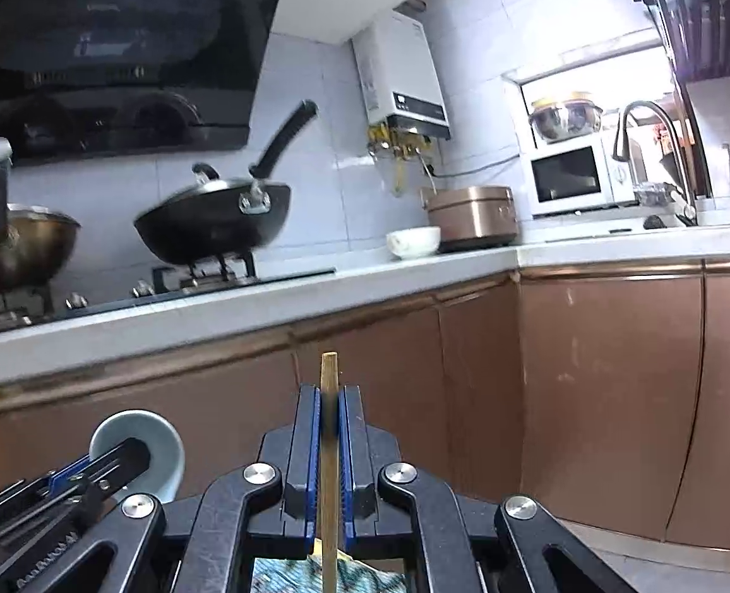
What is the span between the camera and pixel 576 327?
2.520 ft

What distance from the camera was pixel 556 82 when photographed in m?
1.190

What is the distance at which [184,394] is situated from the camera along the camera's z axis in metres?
0.384

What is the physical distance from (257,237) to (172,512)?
2.142 ft

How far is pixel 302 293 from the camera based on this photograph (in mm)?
480

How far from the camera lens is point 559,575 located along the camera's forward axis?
0.168ft

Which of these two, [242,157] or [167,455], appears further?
[242,157]

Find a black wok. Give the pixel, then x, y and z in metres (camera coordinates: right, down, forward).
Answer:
(213,227), at (-0.253, -0.116, 0.612)

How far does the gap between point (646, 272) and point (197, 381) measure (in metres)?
0.796

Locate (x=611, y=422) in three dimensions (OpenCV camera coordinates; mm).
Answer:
(562, 278, 717)

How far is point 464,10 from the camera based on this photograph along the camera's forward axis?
4.327 feet

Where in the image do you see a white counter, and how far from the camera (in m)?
(194, 309), 0.389 m

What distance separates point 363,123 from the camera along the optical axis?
1324mm

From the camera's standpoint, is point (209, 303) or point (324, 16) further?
point (324, 16)

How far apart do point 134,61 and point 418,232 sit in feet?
3.043

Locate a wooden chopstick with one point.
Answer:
(329, 473)

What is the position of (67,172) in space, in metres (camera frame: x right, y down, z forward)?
(-0.714, -0.306, 0.708)

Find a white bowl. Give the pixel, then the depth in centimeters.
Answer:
(415, 241), 119.3 centimeters

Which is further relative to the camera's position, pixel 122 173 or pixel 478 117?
pixel 478 117

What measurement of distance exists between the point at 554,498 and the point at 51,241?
123.0 cm

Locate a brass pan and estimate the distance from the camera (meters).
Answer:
(0, 252), 0.365 meters

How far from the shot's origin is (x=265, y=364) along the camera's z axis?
452 millimetres
